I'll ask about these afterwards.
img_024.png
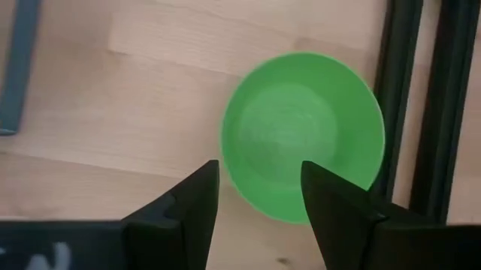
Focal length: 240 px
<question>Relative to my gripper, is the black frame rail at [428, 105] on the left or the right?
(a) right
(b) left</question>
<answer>a</answer>
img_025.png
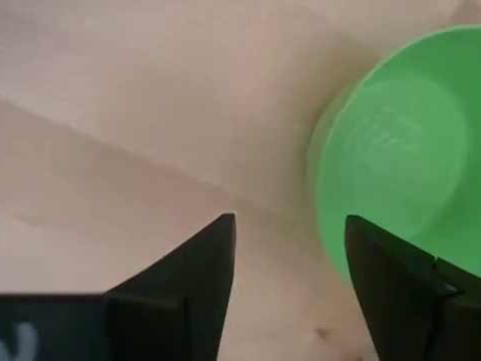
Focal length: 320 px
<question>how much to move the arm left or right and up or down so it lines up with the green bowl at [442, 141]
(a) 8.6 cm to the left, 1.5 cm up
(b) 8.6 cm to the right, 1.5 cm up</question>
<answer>b</answer>
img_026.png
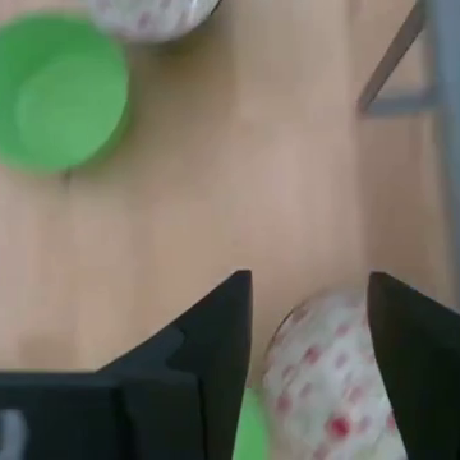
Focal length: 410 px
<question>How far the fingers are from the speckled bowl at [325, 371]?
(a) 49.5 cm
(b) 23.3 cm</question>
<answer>b</answer>
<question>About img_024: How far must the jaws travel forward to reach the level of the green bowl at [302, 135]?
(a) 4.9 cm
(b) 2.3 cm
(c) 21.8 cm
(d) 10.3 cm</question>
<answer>d</answer>
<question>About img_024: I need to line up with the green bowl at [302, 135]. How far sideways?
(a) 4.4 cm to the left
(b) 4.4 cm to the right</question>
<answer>b</answer>
